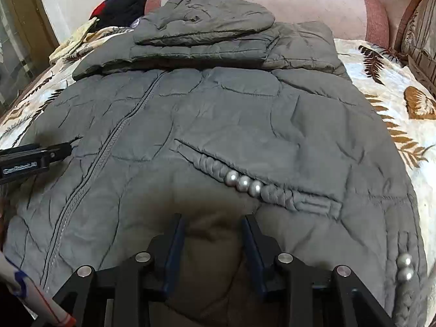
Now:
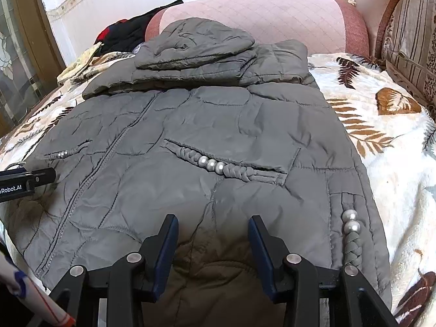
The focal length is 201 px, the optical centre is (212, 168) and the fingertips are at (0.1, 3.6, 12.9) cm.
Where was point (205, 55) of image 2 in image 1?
[223, 30]
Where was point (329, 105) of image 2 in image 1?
[372, 107]
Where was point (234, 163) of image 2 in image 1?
[276, 184]
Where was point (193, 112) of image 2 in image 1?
[210, 101]
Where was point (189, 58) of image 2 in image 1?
[203, 33]
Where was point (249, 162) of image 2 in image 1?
[295, 183]
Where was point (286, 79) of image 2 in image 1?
[319, 67]
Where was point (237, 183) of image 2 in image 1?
[282, 213]
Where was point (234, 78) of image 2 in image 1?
[258, 60]
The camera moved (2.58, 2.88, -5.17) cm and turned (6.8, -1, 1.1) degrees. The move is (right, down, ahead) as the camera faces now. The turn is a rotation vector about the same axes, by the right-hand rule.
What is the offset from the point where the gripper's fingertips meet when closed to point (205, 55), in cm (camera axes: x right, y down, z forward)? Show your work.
Same point in image 1: (223, 30)
Lens distortion: too large to triangulate
Depth ≈ 28.3 cm
Right of the camera ≈ -1.2 cm
Down from the camera ≈ -17.9 cm
From the fingertips = (right, down, depth) - fingertips = (-1.2, -17.9, 28.3) - (0.1, 3.6, 12.9) = (-1.3, -21.5, 15.4) cm
Would the fingertips close on that exact spot? no
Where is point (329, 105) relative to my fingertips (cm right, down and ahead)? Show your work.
Same point in image 1: (372, 107)
Lens distortion: too large to triangulate
Depth ≈ 20.8 cm
Right of the camera ≈ 14.4 cm
Down from the camera ≈ -7.7 cm
From the fingertips = (right, down, depth) - fingertips = (14.4, -7.7, 20.8) - (0.1, 3.6, 12.9) = (14.3, -11.3, 7.9) cm
Would the fingertips close on that exact spot? no
